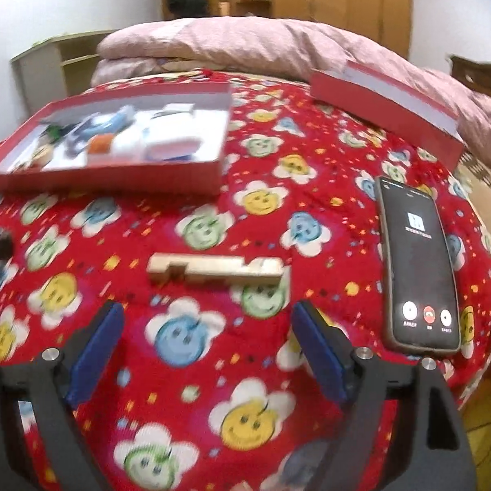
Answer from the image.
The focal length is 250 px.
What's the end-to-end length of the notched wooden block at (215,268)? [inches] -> About 3.1 in.
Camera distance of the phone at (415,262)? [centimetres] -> About 14.1 cm.
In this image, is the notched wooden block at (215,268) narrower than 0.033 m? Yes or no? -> Yes.
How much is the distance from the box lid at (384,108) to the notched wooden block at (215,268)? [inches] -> About 13.9 in.
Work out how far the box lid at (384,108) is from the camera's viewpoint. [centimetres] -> About 26.9 cm.
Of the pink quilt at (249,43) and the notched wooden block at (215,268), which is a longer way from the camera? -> The pink quilt.
